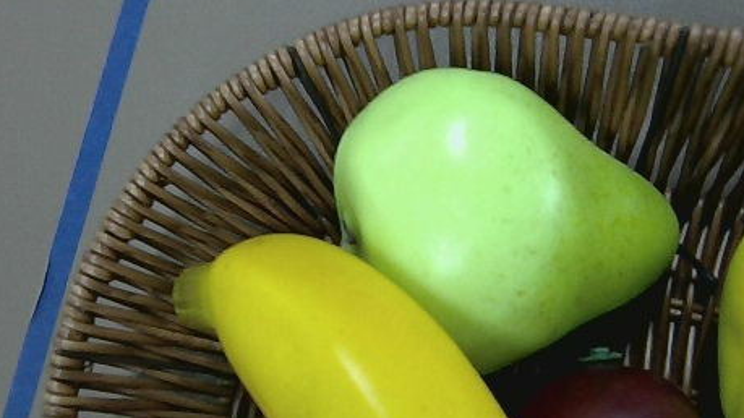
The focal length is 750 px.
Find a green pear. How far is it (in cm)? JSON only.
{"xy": [472, 195], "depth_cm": 16.5}
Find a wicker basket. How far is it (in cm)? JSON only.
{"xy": [707, 109], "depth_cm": 19.7}
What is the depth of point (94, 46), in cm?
26.9
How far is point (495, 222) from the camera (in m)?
0.164
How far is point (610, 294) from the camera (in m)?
0.186
